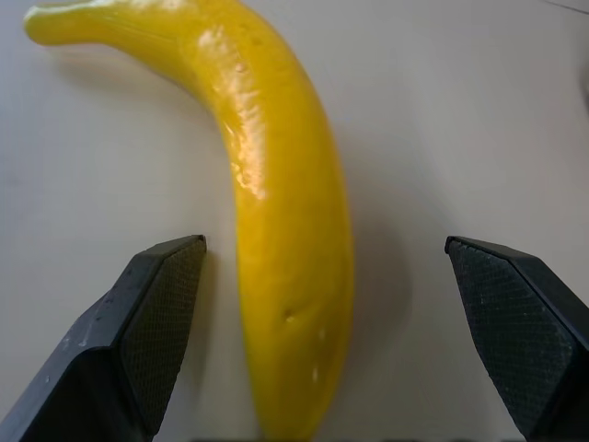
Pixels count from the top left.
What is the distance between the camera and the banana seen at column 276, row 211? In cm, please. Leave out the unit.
7.7
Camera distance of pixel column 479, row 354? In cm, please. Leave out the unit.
8.4
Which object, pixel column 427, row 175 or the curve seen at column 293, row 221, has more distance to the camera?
pixel column 427, row 175
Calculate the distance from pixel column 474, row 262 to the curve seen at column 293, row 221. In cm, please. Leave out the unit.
4.6
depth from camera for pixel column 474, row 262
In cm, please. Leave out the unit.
8.7
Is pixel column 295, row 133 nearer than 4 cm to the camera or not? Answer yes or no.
no
